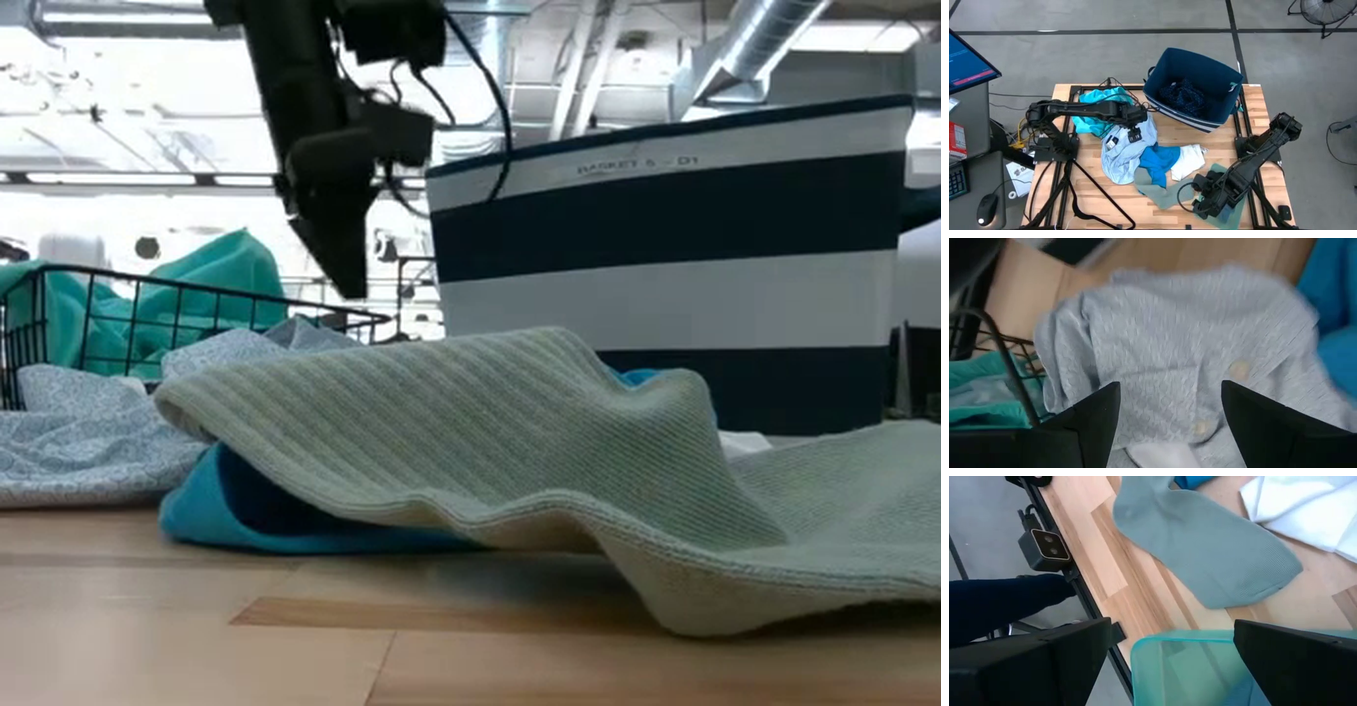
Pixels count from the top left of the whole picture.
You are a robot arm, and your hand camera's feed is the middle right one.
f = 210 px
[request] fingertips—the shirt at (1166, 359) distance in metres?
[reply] around 0.044 meters
